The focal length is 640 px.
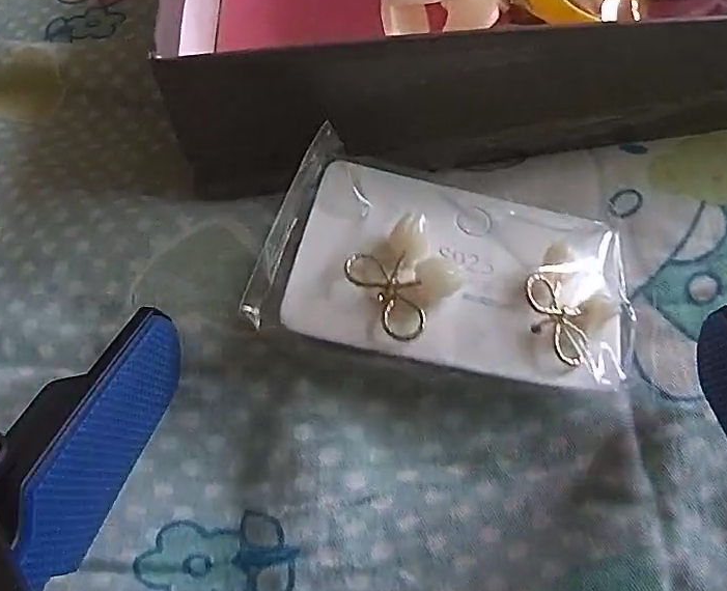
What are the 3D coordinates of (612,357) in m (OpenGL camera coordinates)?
(0.045, -0.013, -0.112)

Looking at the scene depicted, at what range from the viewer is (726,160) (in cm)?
14.1

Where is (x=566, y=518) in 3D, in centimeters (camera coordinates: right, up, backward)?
(3.4, -4.1, -10.5)

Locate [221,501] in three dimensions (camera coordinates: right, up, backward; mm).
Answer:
(-26, -38, -110)

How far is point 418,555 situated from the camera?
0.341 ft

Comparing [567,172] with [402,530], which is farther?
[567,172]

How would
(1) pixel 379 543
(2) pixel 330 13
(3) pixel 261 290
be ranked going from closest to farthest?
(1) pixel 379 543 < (3) pixel 261 290 < (2) pixel 330 13

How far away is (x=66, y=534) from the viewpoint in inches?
3.07

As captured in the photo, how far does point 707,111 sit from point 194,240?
0.412 ft

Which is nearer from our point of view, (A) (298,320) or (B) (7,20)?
(A) (298,320)

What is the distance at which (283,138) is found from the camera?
0.13 meters

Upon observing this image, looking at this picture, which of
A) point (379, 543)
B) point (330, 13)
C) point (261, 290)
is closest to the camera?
point (379, 543)

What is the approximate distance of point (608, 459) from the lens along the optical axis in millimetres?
110

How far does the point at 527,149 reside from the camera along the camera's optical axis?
0.14m

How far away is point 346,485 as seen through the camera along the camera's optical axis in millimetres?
110

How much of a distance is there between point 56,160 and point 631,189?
0.14m

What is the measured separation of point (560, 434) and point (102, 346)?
3.55 inches

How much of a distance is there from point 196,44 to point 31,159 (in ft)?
0.18

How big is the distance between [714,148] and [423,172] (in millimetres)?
76

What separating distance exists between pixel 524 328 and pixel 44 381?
0.311 ft

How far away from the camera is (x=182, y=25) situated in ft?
0.45

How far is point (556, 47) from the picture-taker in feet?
0.37
